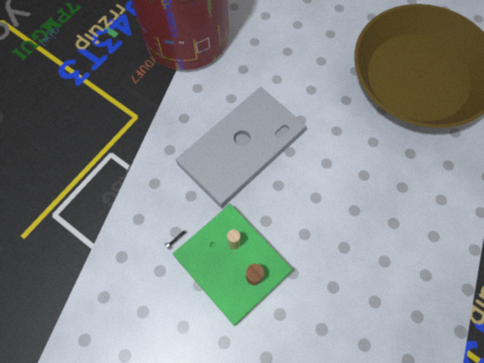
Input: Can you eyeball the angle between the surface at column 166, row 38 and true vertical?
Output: 0°.
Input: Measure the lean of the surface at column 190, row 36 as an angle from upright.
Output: 0°.
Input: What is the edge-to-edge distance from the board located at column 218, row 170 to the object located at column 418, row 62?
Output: 2.1 inches.
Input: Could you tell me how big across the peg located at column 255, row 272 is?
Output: 0.5 inches.
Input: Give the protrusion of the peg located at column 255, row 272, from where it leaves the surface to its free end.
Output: 0.7 inches.
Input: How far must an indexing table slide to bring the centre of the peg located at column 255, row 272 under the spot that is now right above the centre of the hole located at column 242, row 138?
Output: 4.2 inches.
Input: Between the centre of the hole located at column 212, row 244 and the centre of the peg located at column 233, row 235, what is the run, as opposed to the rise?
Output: 0.6 inches.
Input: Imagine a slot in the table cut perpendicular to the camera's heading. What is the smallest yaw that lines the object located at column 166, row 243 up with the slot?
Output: 43°.
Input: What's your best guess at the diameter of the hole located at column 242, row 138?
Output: 0.5 inches.
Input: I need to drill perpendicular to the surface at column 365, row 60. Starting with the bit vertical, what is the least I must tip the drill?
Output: 54°.
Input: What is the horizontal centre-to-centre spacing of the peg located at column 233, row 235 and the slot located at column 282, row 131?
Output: 3.8 inches.
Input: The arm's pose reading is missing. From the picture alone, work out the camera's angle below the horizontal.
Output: 69°.
